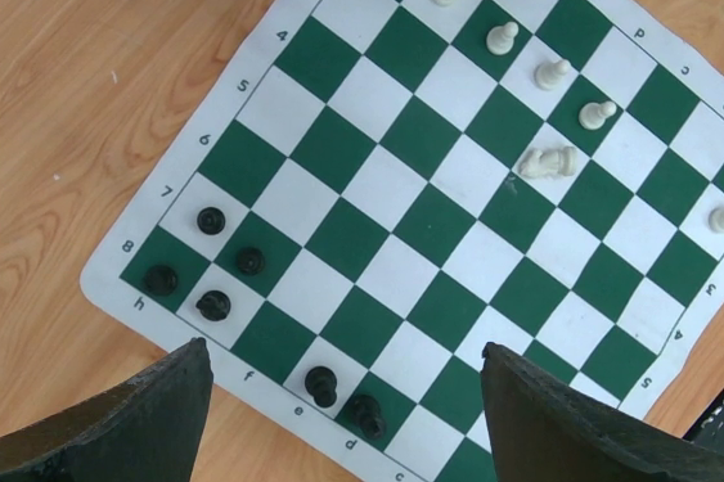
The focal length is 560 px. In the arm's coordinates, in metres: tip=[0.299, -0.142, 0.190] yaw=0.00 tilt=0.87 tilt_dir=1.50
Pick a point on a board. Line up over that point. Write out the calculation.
Board: at (362, 130)
Going straight down, the gripper lands at: (320, 311)
Gap right in the picture ~ 0.023 m
Gap up in the picture ~ 0.107 m
Picture right, in the arm's axes = (cos(yaw), sin(yaw)) = (cos(0.00), sin(0.00)) = (1.000, 0.000)
Picture up, in the arm's axes = (-sin(yaw), cos(yaw)) = (0.000, 1.000)
Move = gap right * picture right + gap up * picture up = 0.023 * (1.000, 0.000) + 0.107 * (0.000, 1.000) = (0.023, 0.107) m
Goal = tip + move = (0.299, -0.142) + (0.023, 0.107) = (0.322, -0.035) m
Distance to move = sqrt(0.023**2 + 0.107**2) = 0.109 m
Already lined up (within 0.02 m)? 0.109 >= 0.02, so no
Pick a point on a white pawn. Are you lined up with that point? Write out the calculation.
White pawn: at (502, 36)
Going straight down, the gripper lands at: (320, 311)
Gap right in the picture ~ 0.103 m
Gap up in the picture ~ 0.162 m
Picture right, in the arm's axes = (cos(yaw), sin(yaw)) = (cos(0.00), sin(0.00)) = (1.000, 0.000)
Picture up, in the arm's axes = (-sin(yaw), cos(yaw)) = (0.000, 1.000)
Move = gap right * picture right + gap up * picture up = 0.103 * (1.000, 0.000) + 0.162 * (0.000, 1.000) = (0.103, 0.162) m
Goal = tip + move = (0.299, -0.142) + (0.103, 0.162) = (0.402, 0.020) m
Distance to move = sqrt(0.103**2 + 0.162**2) = 0.192 m
Lined up (within 0.02 m)? 0.192 >= 0.02, so no
